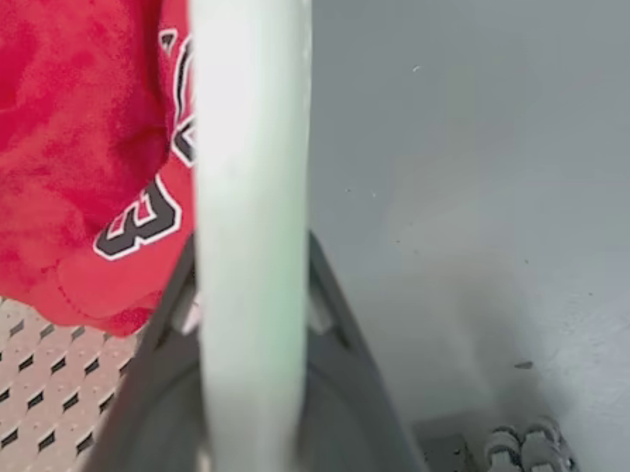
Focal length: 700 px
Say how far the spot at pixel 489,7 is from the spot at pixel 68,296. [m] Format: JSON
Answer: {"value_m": 0.321}
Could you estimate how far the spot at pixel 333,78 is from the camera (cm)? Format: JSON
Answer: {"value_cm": 44.7}
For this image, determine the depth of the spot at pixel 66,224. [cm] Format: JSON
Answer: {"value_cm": 20.2}
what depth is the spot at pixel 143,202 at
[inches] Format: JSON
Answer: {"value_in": 7.8}
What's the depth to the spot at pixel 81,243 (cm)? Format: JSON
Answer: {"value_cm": 20.5}
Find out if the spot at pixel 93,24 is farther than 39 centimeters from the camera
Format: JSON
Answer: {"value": false}
